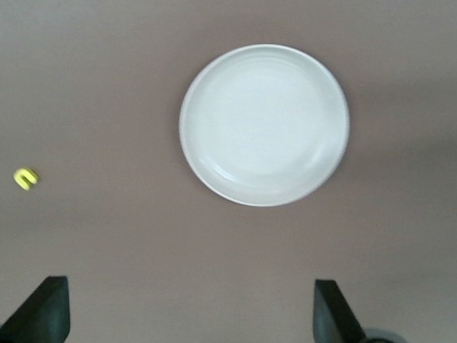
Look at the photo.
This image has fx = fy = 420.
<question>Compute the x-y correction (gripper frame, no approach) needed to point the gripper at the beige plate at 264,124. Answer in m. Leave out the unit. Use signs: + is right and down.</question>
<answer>(+0.066, -0.033)</answer>
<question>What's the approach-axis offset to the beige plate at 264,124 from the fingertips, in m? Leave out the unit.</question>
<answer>0.356</answer>
